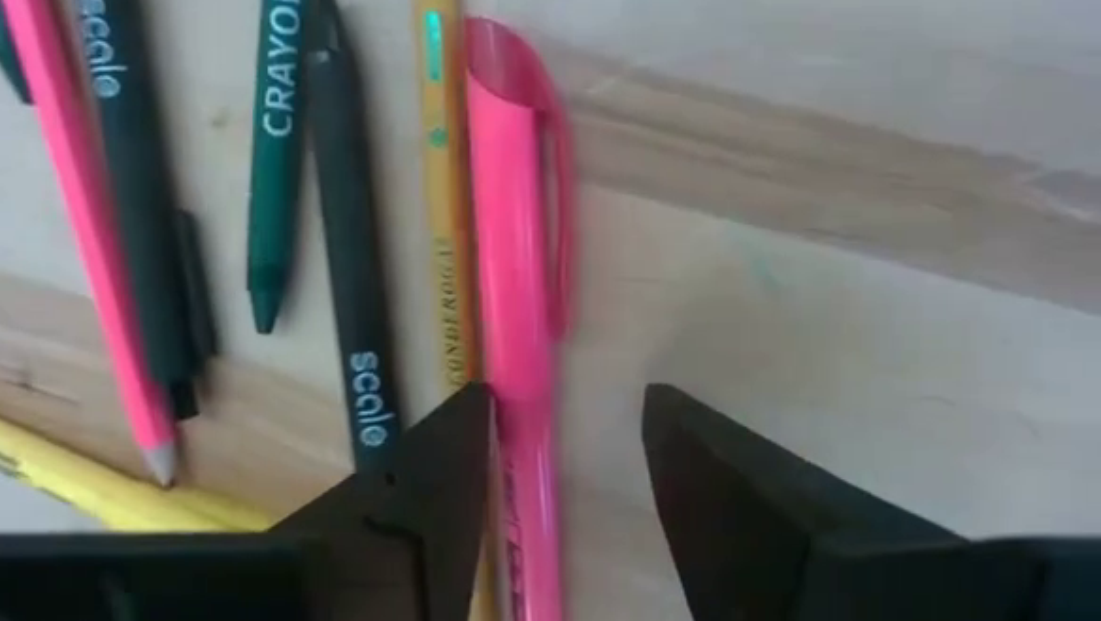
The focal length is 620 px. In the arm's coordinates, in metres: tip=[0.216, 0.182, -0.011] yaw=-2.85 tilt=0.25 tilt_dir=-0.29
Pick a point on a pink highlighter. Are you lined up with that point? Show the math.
Pink highlighter: pixel (519, 318)
Spot straight below the gripper: (574, 395)
Gap right in the image ≈ -0.009 m
Gap up in the image ≈ 0.016 m
Image right, in the arm's axes = (cos(yaw), sin(yaw)) = (cos(-2.85), sin(-2.85)) = (-0.958, -0.287)
Image up, in the arm's axes = (-sin(yaw), cos(yaw)) = (0.287, -0.958)
Move = gap right × image right + gap up × image up = -0.009 × (-0.958, -0.287) + 0.016 × (0.287, -0.958) = (0.013, -0.013) m
New position = tip + move = (0.216, 0.182) + (0.013, -0.013) = (0.229, 0.169) m
Distance to move = √(0.013² + (-0.013)²) = 0.018 m
Lined up (within 0.02 m)? 0.018 < 0.02, so yes
